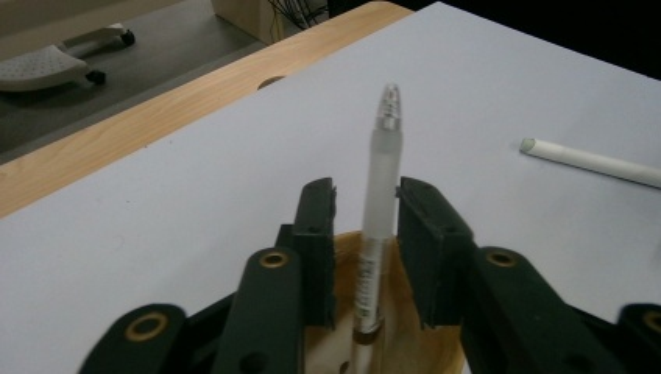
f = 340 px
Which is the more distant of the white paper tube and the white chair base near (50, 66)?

the white chair base

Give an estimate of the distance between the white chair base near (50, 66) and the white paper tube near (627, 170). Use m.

approx. 1.817 m

